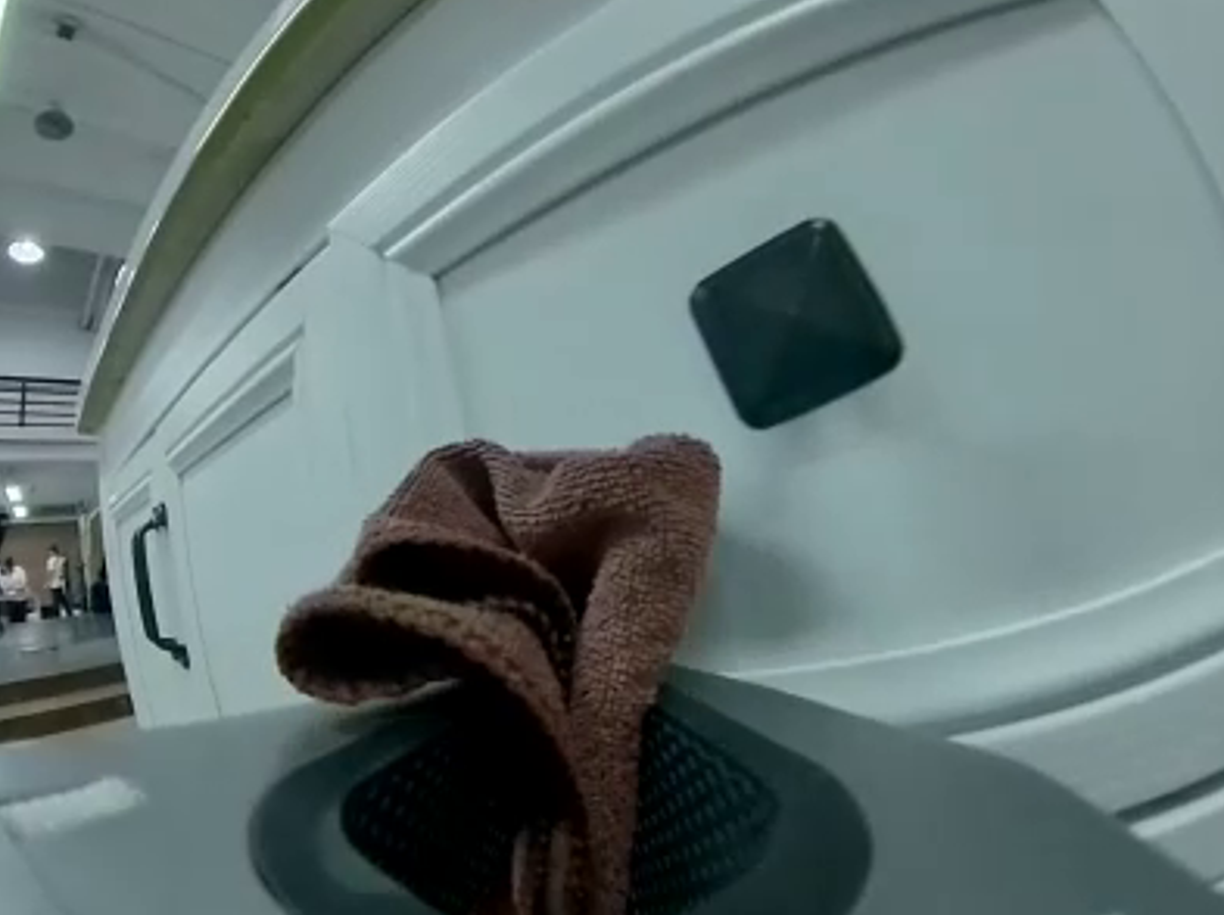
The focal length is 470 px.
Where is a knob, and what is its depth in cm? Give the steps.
Pixel: (792, 325)
Edges: (715, 363), (874, 283)
Size in pixels = √((874 − 715)² + (363 − 283)²) = 178 px
Real size ≈ 3.1 cm
Depth = focal length × real size ÷ size in pixels = 470 × 3.1 ÷ 178 = 8.2 cm
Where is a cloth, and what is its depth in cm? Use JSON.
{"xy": [515, 680], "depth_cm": 7.3}
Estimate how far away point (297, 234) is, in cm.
19.4
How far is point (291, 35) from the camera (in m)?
0.16
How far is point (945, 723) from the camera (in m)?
0.07
